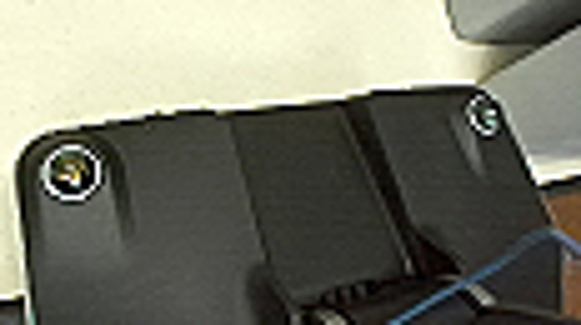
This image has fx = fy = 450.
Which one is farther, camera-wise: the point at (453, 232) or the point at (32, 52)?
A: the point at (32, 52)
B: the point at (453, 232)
A
